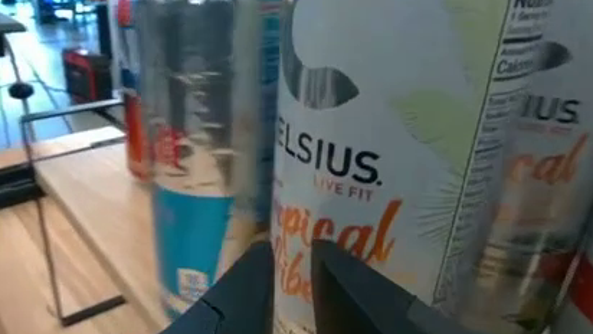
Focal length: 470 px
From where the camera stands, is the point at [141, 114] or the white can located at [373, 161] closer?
The white can located at [373, 161] is closer to the camera.
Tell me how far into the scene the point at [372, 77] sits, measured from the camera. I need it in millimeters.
The camera is 88 millimeters from the point at [372, 77].
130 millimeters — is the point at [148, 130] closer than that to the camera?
no
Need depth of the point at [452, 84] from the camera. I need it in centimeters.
I'd estimate 8.9 centimeters.
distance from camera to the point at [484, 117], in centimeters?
Close to 9.3 centimeters.
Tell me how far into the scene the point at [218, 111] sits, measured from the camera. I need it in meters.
Maybe 0.146 meters.
